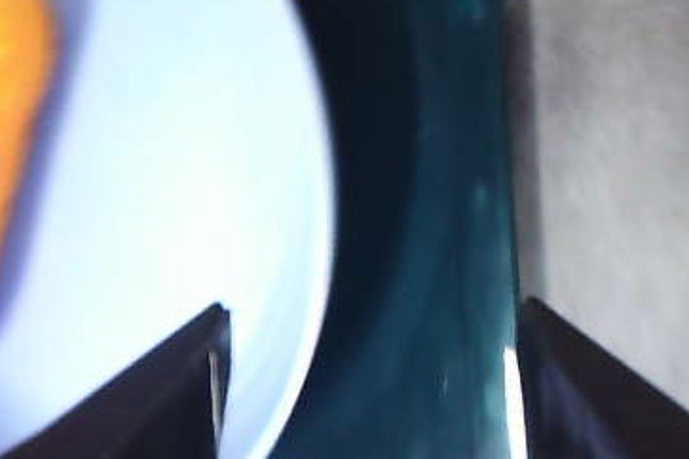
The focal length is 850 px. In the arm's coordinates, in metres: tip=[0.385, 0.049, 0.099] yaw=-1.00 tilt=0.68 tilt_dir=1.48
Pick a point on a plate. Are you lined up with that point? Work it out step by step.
Plate: at (177, 192)
Where the gripper would land if lowered vertically: (554, 269)
Offset right in the image ≈ -0.098 m
Offset up in the image ≈ 0.013 m
Image right, in the arm's axes = (cos(yaw), sin(yaw)) = (cos(-1.00), sin(-1.00)) = (0.540, -0.841)
Image up, in the arm's axes = (-sin(yaw), cos(yaw)) = (0.841, 0.540)
Move = offset right × image right + offset up × image up = -0.098 × (0.540, -0.841) + 0.013 × (0.841, 0.540) = (-0.042, 0.089) m
Goal = tip + move = (0.385, 0.049) + (-0.042, 0.089) = (0.343, 0.138) m
Length of the move = √((-0.042)² + 0.089²) = 0.098 m
Lined up (within 0.02 m)? 0.098 ≥ 0.02, so no
